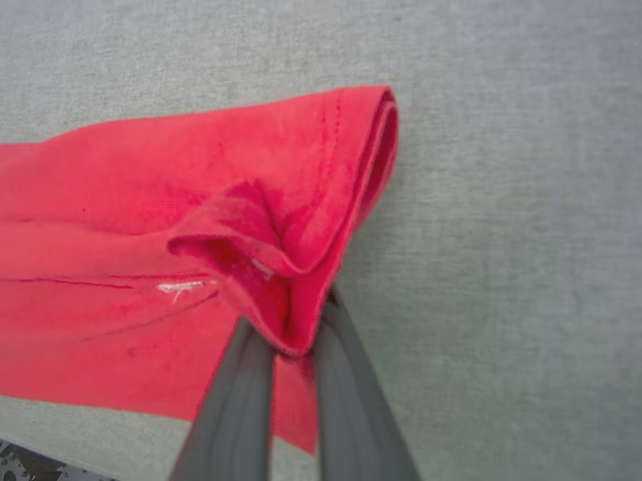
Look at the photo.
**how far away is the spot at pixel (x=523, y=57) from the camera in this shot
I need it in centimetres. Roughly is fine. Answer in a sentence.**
That's 14 cm.

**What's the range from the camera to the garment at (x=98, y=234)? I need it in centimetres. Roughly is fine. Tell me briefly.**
About 15 cm.

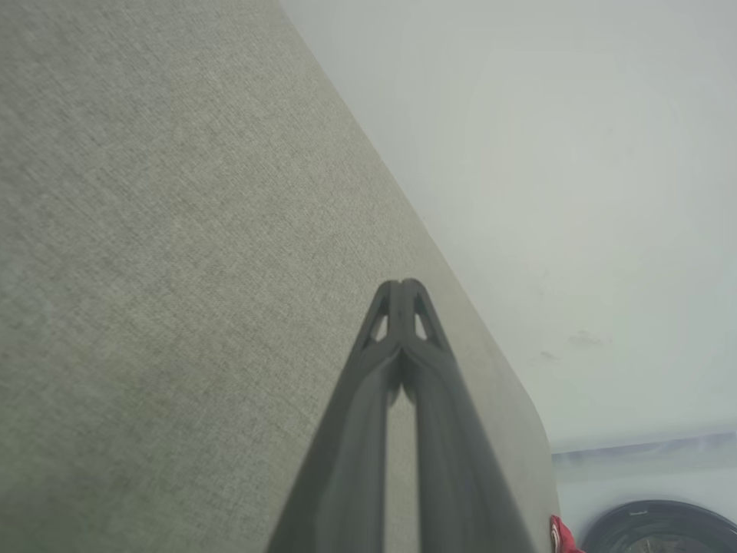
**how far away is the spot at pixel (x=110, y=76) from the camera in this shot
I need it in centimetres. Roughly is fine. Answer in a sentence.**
That's 18 cm.

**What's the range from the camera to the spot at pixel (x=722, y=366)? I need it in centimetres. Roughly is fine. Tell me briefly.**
About 79 cm.

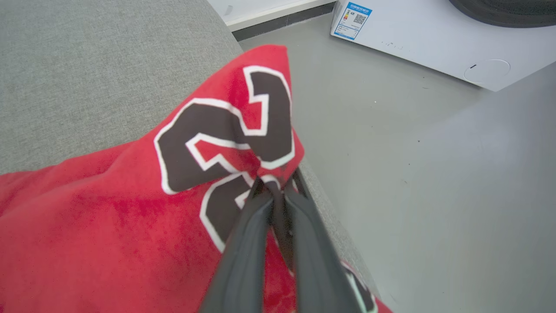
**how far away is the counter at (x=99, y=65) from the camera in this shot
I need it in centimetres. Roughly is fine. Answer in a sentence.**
That's 18 cm.

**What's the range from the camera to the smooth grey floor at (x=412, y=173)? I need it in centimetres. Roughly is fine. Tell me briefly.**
About 57 cm.

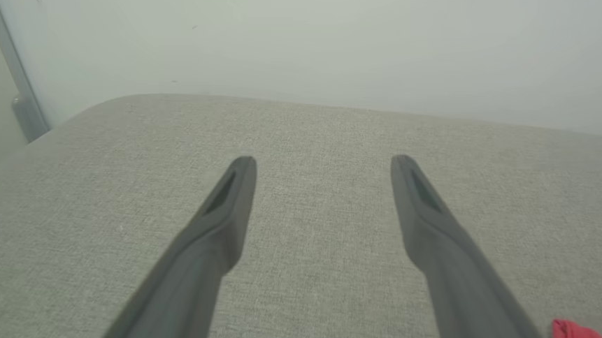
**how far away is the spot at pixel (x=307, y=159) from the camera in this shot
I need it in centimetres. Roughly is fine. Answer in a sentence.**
That's 35 cm.

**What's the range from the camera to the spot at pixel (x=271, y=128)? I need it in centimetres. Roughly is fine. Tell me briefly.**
About 41 cm.

